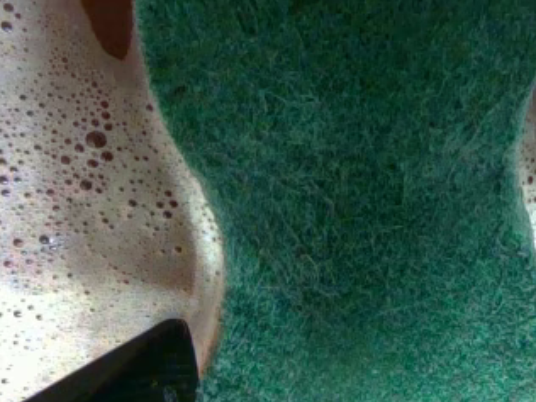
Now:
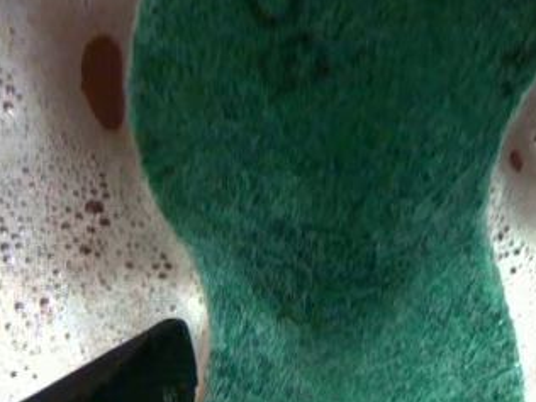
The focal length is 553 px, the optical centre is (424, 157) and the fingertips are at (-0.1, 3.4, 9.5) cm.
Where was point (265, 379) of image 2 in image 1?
[282, 319]
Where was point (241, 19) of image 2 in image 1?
out of view
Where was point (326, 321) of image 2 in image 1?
[348, 258]
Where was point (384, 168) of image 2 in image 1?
[413, 92]
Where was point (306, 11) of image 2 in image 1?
out of view
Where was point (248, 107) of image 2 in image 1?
[266, 20]
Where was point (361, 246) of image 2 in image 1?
[387, 178]
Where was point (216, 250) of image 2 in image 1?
[231, 181]
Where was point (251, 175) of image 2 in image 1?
[269, 97]
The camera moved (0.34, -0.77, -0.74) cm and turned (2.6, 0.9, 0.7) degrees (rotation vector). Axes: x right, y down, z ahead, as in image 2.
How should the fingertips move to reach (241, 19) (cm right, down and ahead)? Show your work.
Same point in image 1: out of view, so can't triangulate
Depth by eye ≈ 9.0 cm
Right of the camera = (x − centre x) × depth ÷ focal length = (241 − 424) × 9.0 ÷ 553 = -3.0 cm
Down from the camera = (y − centre y) × depth ÷ focal length = (19 − 157) × 9.0 ÷ 553 = -2.2 cm
Offset = (right, down, depth) − fingertips = (-3.0, -2.2, 9.0) − (-0.1, 3.4, 9.5) = (-2.9, -5.6, -0.5) cm
Between the fingers? no
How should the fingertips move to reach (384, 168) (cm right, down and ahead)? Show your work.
Same point in image 1: (413, 92)
Lens distortion: small
Corrected for the turn = (413, 92) rotated by (-2.6, -0.9, -0.7) degrees = (404, 117)
Shift in y = 117 − 168 = -51 px
Pixels from centre = 117 − 157 = -40 px
Depth = (focal length × move down − pixels from centre × move ahead) ÷ shift = (553 × (-0.77) − (-40) × (-0.74)) ÷ (-51) = (-425.81 − 29.6) ÷ (-51) = -455.41 ÷ (-51) = 8.9 cm
Right of the camera = (x − centre x) × depth ÷ focal length = (384 − 424) × 8.9 ÷ 553 = -0.6 cm
Down from the camera = (y − centre y) × depth ÷ focal length = (168 − 157) × 8.9 ÷ 553 = 0.2 cm
Offset = (right, down, depth) − fingertips = (-0.6, 0.2, 8.9) − (-0.1, 3.4, 9.5) = (-0.5, -3.2, -0.6) cm
Between the fingers? no
